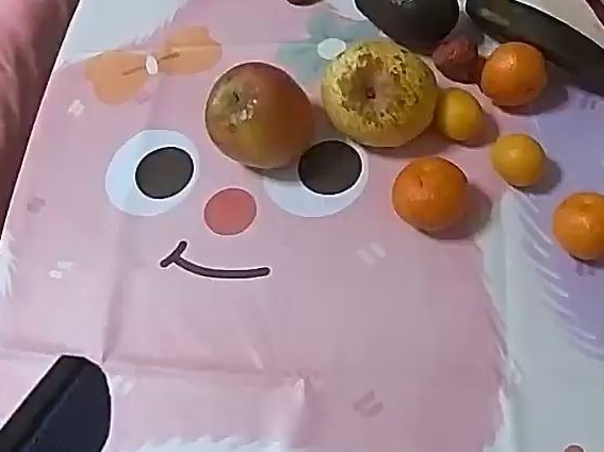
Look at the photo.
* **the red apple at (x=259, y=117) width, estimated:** 6.7 cm
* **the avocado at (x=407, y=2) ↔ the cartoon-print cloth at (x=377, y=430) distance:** 28.1 cm
